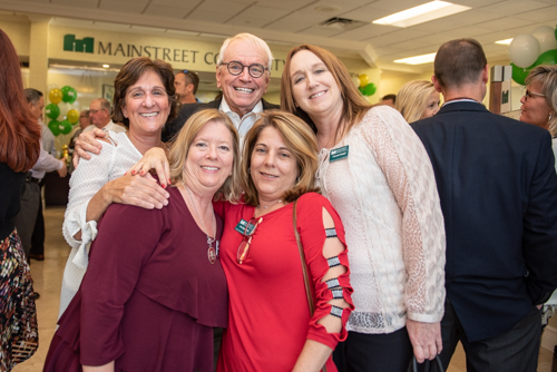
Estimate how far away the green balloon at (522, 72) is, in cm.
537.9
